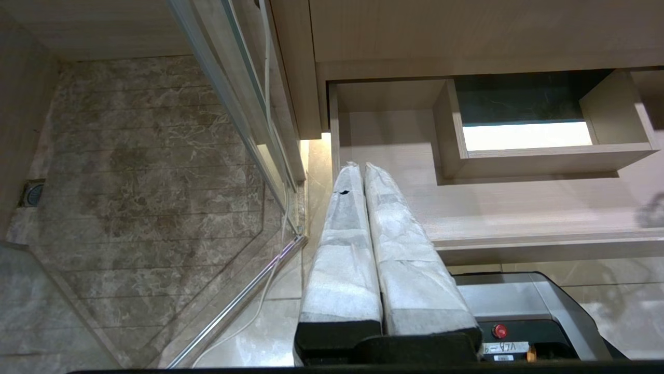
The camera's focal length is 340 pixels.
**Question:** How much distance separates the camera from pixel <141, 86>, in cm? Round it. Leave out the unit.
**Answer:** 118

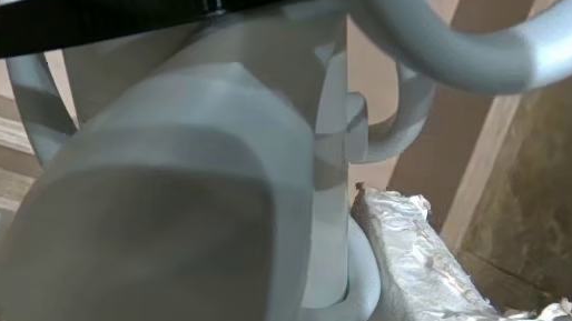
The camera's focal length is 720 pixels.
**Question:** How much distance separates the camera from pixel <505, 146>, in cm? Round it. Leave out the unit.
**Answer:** 70

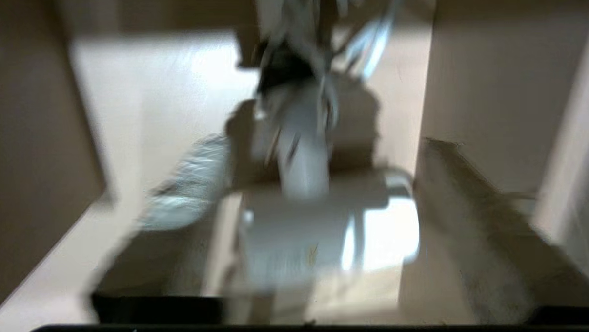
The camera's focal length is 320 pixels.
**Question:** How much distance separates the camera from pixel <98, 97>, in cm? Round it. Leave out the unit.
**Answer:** 20

